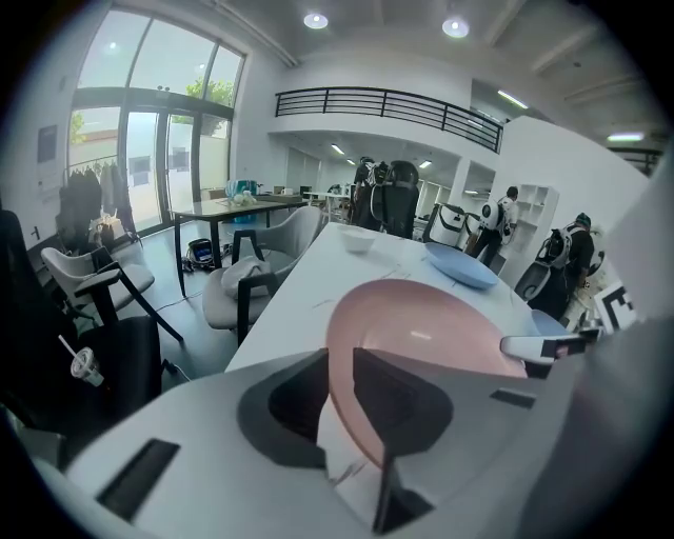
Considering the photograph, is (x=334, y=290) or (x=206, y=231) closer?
(x=334, y=290)

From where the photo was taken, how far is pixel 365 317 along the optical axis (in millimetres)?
206

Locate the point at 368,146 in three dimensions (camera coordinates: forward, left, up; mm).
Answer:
(4124, -938, 3874)

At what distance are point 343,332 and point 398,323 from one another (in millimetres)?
91

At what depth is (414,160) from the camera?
4244 millimetres

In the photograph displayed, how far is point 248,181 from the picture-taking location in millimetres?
2688

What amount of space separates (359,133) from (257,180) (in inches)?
121.21

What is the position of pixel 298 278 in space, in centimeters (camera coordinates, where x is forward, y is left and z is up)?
(26.0, 6.5, -1.1)

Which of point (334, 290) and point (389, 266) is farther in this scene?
point (389, 266)

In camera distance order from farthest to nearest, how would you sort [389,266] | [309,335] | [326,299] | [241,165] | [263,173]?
[263,173] → [241,165] → [389,266] → [326,299] → [309,335]

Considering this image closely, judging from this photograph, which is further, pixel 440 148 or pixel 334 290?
pixel 440 148

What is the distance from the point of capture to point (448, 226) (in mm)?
2808

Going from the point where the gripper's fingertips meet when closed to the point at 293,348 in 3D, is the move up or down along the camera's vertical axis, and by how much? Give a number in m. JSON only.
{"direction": "down", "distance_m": 0.031}

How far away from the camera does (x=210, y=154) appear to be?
99.19 inches

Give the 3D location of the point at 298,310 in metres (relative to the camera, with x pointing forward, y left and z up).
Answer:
(0.205, 0.052, -0.051)

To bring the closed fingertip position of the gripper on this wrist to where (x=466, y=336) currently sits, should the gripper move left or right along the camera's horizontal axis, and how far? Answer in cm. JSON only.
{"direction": "right", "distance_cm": 18.8}

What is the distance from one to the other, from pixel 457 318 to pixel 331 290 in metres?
0.207

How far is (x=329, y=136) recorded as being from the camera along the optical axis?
3.809 meters

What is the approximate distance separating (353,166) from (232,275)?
21.428ft

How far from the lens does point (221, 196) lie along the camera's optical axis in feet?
9.341

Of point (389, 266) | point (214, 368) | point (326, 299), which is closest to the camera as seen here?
point (326, 299)

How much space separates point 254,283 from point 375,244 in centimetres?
38.5

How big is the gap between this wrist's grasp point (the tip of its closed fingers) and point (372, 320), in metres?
0.107

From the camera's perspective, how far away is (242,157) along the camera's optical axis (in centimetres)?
317.5

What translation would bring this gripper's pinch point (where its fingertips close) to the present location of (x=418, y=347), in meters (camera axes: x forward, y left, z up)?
(0.086, -0.105, -0.054)

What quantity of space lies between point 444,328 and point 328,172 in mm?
7063

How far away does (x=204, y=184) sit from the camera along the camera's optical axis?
273.1 cm
